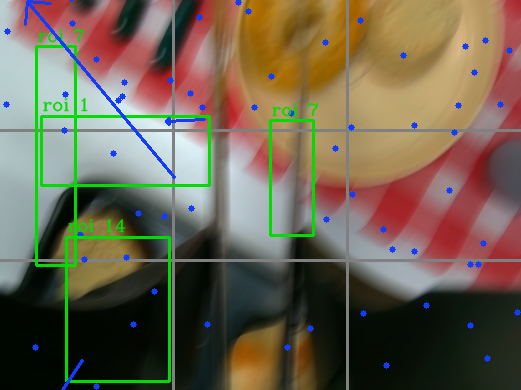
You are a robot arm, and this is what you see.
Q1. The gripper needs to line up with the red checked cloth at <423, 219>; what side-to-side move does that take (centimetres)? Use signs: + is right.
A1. 14

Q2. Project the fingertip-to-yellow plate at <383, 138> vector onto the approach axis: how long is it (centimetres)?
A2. 13

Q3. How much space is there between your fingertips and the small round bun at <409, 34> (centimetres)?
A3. 18

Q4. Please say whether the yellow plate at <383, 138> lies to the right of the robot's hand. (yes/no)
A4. Yes.

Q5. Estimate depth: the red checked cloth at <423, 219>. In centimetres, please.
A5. 28

